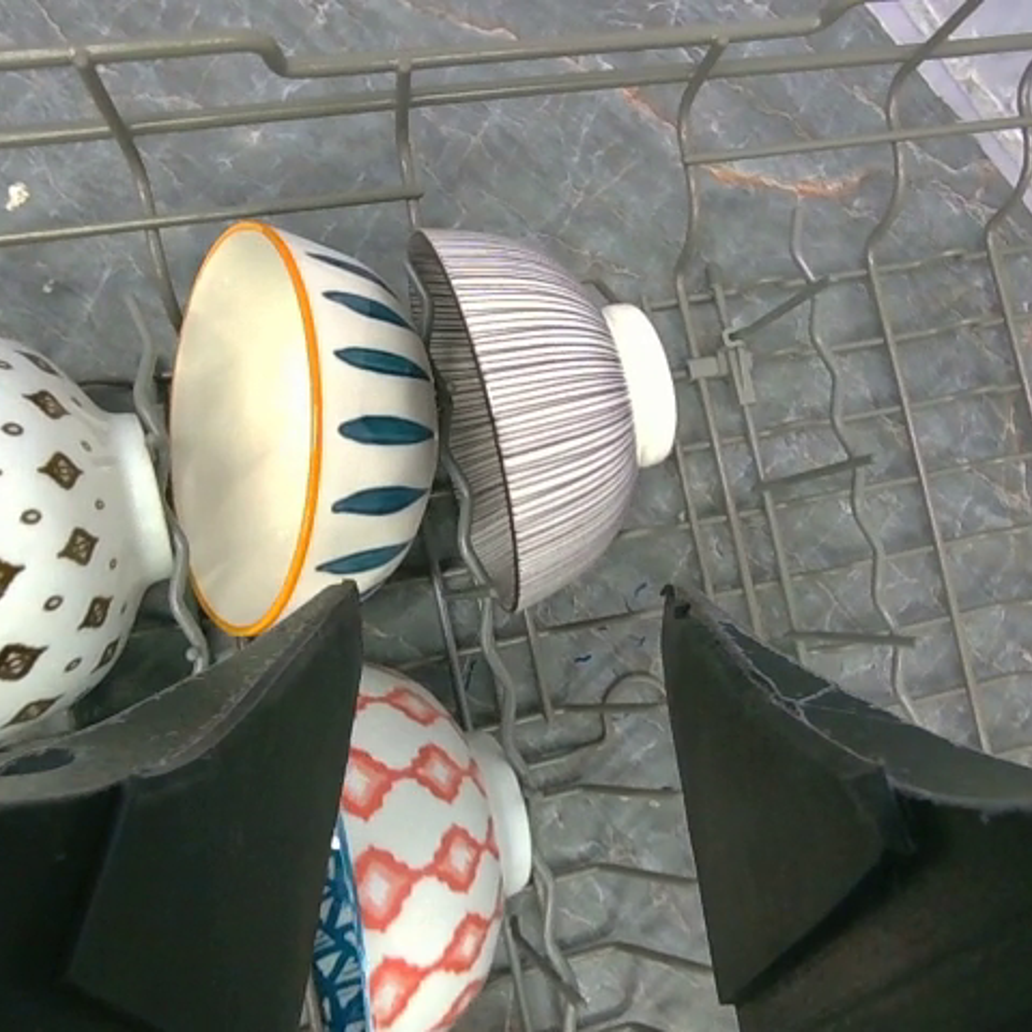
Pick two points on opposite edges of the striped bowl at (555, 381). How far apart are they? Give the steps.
Real size ≈ 8.4 cm
Opposite edges: (518, 244), (595, 557)
Size in pixels = √((595 − 518)² + (557 − 244)²) = 322 px
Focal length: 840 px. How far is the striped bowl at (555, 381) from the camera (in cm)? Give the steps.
Distance from the camera = focal length × real size ÷ size in pixels = 840 × 8.4 ÷ 322 = 21.9 cm
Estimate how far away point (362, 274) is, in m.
0.216
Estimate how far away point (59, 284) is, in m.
0.292
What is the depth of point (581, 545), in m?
0.219
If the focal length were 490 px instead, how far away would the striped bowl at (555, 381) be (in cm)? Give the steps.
Distance from the camera = focal length × real size ÷ size in pixels = 490 × 8.4 ÷ 322 = 12.8 cm
